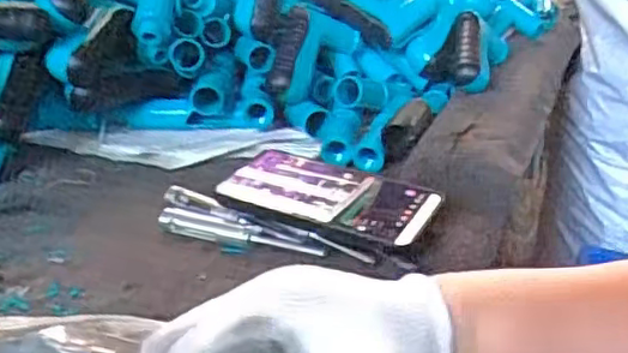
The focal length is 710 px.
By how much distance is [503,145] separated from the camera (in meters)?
0.609

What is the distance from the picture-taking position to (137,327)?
43.6 cm

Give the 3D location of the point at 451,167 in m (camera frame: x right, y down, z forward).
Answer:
(0.114, -0.007, 0.583)

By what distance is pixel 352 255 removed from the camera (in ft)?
1.647

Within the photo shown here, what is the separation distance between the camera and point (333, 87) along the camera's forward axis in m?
0.708

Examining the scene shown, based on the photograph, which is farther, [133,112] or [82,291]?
[133,112]

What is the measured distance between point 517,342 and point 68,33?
50.9 cm

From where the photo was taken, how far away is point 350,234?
1.658 feet

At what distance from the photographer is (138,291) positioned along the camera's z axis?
0.498m

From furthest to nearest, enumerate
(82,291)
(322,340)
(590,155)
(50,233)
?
(590,155)
(50,233)
(82,291)
(322,340)

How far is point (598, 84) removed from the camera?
0.970m

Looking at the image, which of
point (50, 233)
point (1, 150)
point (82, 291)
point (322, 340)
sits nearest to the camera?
point (322, 340)

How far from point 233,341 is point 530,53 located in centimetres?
73.1

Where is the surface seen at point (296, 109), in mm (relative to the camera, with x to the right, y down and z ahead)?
(-16, -67, 722)

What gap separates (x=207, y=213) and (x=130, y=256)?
0.061m

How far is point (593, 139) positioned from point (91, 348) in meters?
0.805

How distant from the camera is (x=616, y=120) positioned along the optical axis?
37.86 inches

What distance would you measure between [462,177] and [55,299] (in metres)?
0.304

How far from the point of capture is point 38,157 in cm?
68.2

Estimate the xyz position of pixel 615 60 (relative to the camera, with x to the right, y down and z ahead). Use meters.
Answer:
(0.434, -0.166, 0.967)

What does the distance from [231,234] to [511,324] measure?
0.897ft

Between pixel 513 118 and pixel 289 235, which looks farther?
pixel 513 118

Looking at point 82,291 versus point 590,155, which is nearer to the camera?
point 82,291
